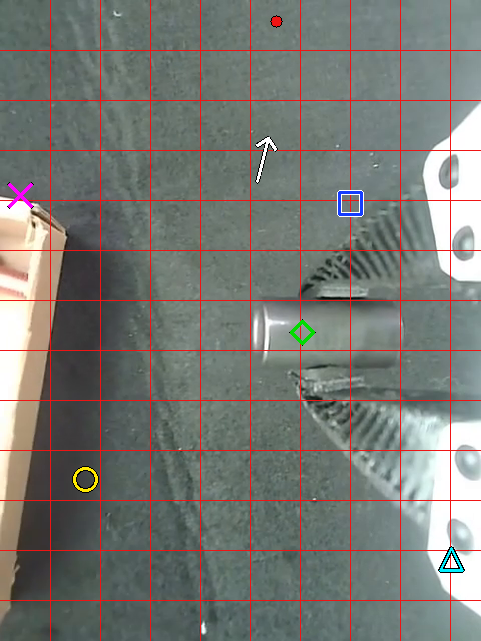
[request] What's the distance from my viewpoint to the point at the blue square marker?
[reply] 19.5 centimeters.
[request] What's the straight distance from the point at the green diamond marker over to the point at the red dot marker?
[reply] 14.2 centimeters.
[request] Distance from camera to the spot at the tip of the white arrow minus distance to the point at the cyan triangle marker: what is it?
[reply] 11.4 centimeters.
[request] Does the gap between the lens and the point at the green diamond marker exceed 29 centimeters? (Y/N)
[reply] N.
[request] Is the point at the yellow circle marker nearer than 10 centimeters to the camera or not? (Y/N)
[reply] N.
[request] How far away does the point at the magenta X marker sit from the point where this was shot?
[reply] 17.5 centimeters.
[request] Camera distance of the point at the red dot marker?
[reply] 18.5 centimeters.
